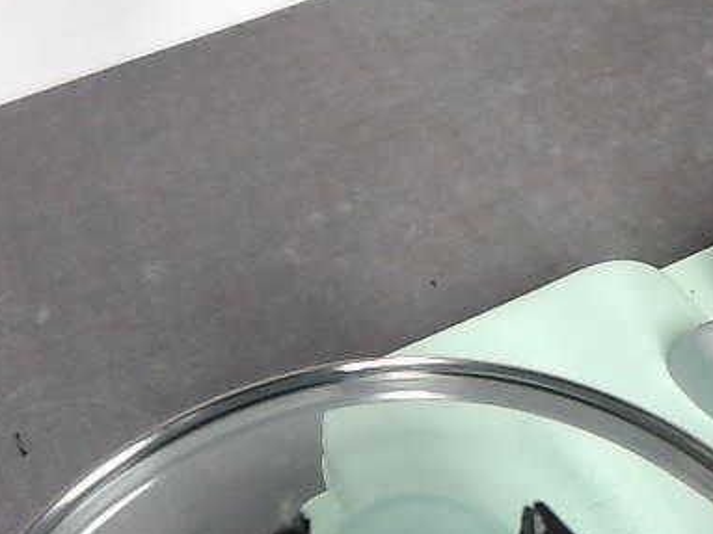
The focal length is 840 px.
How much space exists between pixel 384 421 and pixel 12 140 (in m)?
0.49

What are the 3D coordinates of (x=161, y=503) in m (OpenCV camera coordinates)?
(-0.039, 0.047, 0.169)

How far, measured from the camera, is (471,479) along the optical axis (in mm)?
181

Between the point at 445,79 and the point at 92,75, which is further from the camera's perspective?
the point at 92,75

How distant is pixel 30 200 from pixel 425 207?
0.817ft

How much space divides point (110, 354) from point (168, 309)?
40 mm

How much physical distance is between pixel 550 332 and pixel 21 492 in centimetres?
27.1

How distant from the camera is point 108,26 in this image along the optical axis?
0.61 m

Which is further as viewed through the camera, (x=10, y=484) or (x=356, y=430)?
(x=10, y=484)

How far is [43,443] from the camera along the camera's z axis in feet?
1.44

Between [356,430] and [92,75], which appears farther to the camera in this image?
[92,75]

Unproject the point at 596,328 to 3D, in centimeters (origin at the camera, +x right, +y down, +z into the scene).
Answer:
(9.8, 2.5, 33.8)

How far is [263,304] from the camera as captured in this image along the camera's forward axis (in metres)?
0.48

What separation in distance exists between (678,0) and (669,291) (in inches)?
13.70

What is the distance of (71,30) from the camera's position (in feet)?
1.97

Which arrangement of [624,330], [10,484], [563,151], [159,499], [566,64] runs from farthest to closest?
[566,64] → [563,151] → [10,484] → [624,330] → [159,499]

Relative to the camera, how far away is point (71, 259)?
52.0 centimetres

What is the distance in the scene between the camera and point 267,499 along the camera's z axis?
174 mm

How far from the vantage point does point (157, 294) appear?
494mm

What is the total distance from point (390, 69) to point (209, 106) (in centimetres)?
12.6

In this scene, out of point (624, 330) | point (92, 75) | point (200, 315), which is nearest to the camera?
point (624, 330)

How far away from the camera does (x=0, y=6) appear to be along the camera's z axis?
0.57 m

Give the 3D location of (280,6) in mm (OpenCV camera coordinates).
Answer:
(-56, -192, 653)
